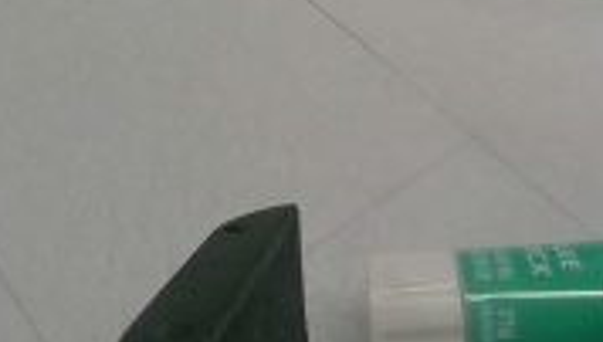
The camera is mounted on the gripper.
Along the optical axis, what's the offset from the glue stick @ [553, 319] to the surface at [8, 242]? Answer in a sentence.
The additional distance from the camera to the surface at [8, 242], beyond the glue stick @ [553, 319], is 2.1 inches.
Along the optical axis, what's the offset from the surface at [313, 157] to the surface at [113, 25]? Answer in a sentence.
The additional distance from the camera to the surface at [113, 25], beyond the surface at [313, 157], is 1.3 inches.
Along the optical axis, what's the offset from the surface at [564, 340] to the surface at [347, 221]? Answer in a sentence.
The additional distance from the camera to the surface at [347, 221], beyond the surface at [564, 340], is 1.8 inches.
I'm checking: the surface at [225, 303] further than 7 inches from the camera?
no
